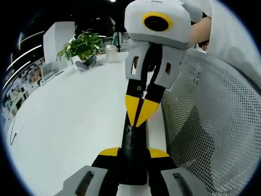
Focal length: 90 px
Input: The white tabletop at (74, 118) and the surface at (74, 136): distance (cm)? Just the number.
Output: 5.5
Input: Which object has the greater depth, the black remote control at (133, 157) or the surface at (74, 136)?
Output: surface at (74, 136)
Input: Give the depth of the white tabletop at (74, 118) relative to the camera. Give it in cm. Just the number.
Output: 17.3
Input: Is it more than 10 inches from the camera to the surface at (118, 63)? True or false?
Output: True
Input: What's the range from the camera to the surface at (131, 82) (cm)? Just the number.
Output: 10.8
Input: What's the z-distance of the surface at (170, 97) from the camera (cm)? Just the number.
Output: 21.5
